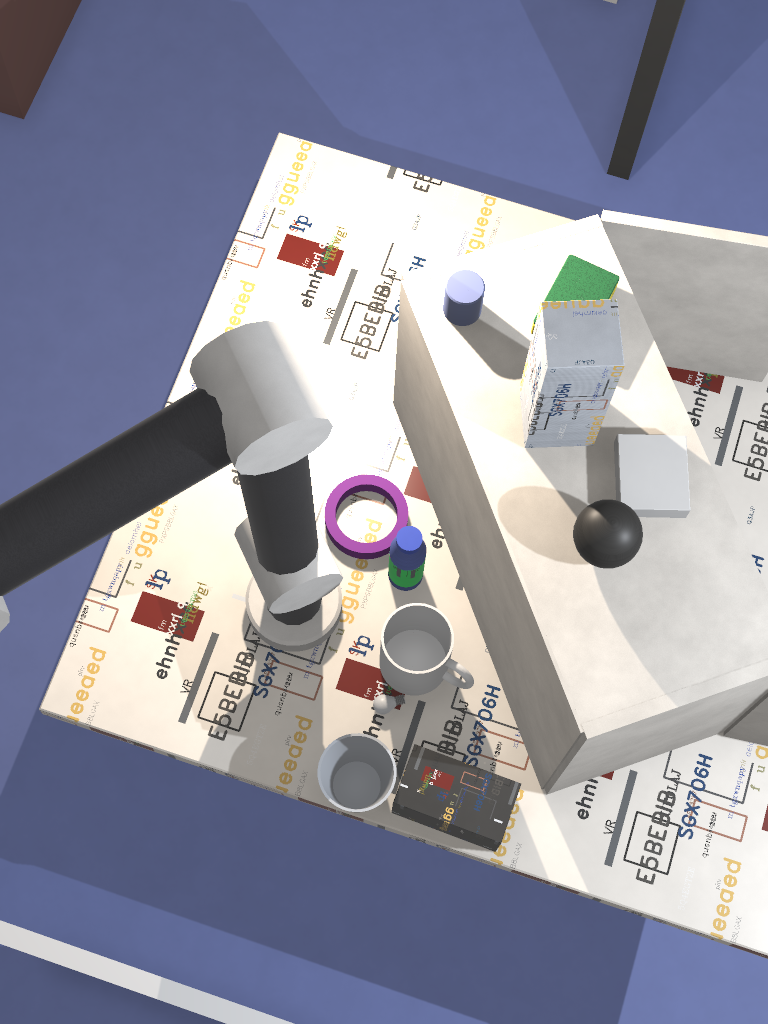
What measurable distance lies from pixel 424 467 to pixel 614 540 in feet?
1.42

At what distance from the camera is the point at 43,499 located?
4.118 ft

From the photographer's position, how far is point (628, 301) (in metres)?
1.63

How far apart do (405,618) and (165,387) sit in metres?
1.01

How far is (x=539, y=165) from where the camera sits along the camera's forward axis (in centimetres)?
281.6

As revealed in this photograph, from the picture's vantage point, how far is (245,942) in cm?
233.8

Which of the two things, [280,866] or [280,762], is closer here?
[280,762]

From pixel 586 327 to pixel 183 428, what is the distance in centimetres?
40.0

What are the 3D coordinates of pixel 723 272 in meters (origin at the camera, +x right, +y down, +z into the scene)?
(0.382, -0.270, 1.724)

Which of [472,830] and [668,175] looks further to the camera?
[668,175]

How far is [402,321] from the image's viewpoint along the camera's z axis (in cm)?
170.2

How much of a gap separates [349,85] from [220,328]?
1068 millimetres

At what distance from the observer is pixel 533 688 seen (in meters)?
1.63

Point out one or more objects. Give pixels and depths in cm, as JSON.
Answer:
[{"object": "mug", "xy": [419, 650], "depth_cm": 182.7}, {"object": "box", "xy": [455, 798], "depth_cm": 169.9}]

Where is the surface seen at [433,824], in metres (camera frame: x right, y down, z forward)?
(0.056, 0.354, 1.731)

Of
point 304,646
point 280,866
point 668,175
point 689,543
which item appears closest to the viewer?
point 689,543

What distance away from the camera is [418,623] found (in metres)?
1.81

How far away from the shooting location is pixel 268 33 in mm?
2902
